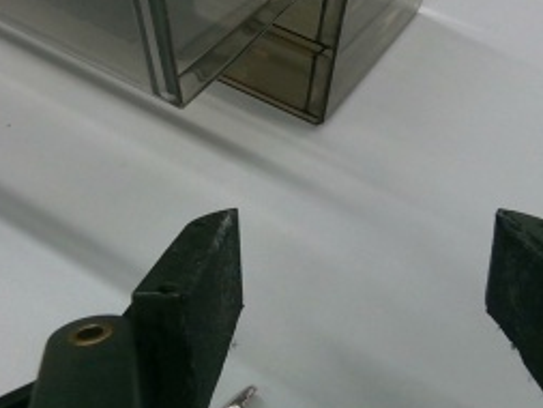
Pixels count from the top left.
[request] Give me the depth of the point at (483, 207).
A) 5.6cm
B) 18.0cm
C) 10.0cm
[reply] B)
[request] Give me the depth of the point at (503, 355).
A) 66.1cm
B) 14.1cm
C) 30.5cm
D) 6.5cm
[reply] B)
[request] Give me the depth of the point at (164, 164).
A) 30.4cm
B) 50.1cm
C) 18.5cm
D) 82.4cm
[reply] C)
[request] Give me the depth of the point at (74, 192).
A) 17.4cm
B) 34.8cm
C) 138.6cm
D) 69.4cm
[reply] A)
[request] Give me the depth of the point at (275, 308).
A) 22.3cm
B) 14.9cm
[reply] B)
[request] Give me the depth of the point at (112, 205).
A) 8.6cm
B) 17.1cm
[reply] B)
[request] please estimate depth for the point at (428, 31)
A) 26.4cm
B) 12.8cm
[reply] A)
